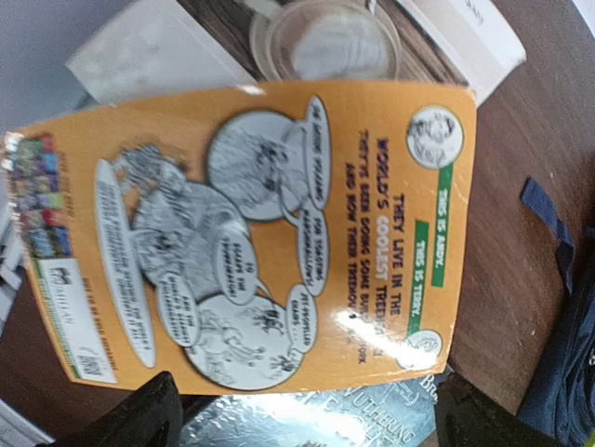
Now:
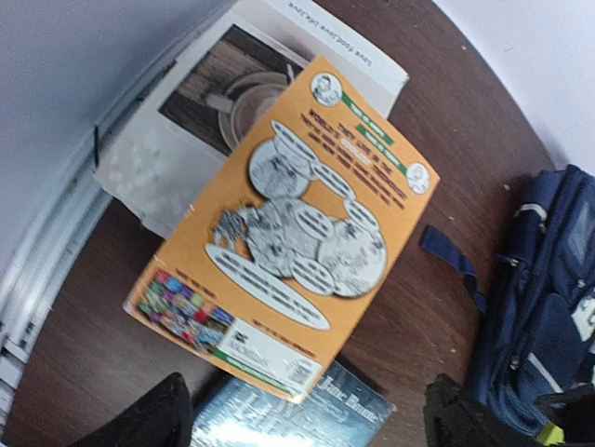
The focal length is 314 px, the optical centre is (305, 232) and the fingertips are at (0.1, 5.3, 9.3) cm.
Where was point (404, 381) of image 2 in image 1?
[480, 362]
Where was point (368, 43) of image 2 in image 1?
out of view
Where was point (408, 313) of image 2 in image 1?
[499, 279]
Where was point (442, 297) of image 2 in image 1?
[534, 266]
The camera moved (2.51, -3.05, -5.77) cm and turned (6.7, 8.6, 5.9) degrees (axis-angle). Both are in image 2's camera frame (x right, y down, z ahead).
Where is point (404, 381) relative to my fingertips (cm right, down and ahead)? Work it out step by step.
Same point in image 1: (480, 362)
Lens distortion: too large to triangulate
Depth ≈ 28.9 cm
Right of the camera ≈ 10.3 cm
Down from the camera ≈ 15.3 cm
Offset = (right, down, depth) - fingertips = (10.3, 15.3, 28.9) - (0.1, 5.3, 9.3) = (10.2, 10.0, 19.6) cm
Is that point where the fingertips would close? no
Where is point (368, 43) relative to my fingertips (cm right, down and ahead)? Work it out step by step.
Same point in image 1: out of view, so can't triangulate
Depth ≈ 23.9 cm
Right of the camera ≈ 5.6 cm
Down from the camera ≈ -16.7 cm
Offset = (right, down, depth) - fingertips = (5.6, -16.7, 23.9) - (0.1, 5.3, 9.3) = (5.5, -22.0, 14.6) cm
Is that point where the fingertips would close? no
